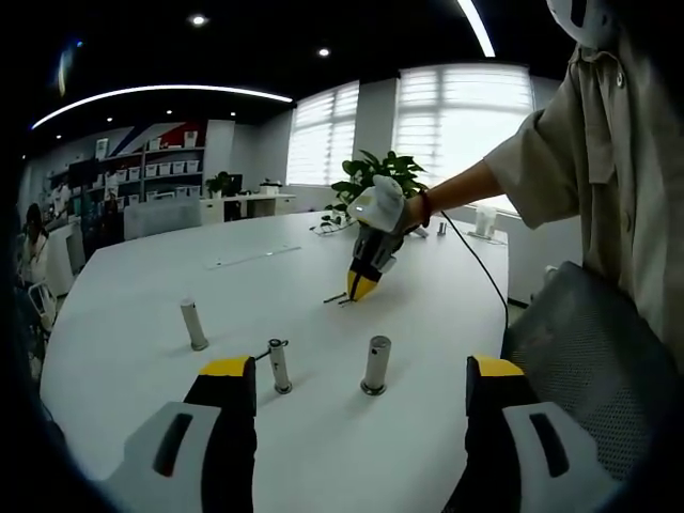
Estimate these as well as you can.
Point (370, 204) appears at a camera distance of 0.30 m.
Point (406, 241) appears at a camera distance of 0.88 m.
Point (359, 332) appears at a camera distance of 0.30 m.
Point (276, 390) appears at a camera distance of 0.19 m.
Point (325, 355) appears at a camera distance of 0.25 m.
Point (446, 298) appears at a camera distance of 0.42 m.
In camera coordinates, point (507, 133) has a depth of 1.70 m.
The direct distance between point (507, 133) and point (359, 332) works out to 2.54 m.
